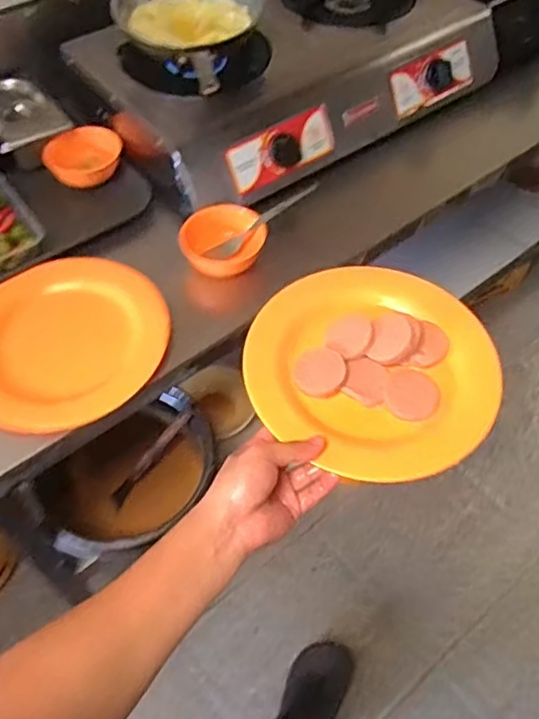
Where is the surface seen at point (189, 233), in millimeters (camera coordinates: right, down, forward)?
(-103, -162, 774)

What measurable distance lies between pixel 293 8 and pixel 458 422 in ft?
2.362

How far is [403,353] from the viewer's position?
1.953 ft

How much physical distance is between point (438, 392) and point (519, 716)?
3.295 feet

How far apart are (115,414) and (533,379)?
52.26 inches

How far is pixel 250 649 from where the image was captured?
130.3 centimetres

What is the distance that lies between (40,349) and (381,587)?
39.02 inches

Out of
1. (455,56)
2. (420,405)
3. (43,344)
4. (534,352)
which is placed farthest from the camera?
(534,352)

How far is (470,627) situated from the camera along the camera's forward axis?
1328 millimetres

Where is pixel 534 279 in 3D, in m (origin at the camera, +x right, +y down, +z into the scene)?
(0.774, -0.236, 1.804)

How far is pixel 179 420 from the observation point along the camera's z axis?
0.968m

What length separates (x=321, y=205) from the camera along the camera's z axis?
887 millimetres

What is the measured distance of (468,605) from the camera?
4.434ft

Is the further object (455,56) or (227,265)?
(455,56)

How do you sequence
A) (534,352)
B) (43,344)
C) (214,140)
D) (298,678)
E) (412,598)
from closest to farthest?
(43,344) < (214,140) < (298,678) < (412,598) < (534,352)

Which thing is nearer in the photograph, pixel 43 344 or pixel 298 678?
pixel 43 344

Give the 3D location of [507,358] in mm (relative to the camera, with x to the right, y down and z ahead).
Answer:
(646, -3, 1676)

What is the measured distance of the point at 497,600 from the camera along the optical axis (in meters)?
1.358

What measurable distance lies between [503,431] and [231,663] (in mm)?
875

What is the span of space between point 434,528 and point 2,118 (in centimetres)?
122.8

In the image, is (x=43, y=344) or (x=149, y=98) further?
(x=149, y=98)

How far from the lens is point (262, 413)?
572mm

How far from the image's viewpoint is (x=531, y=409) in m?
1.619
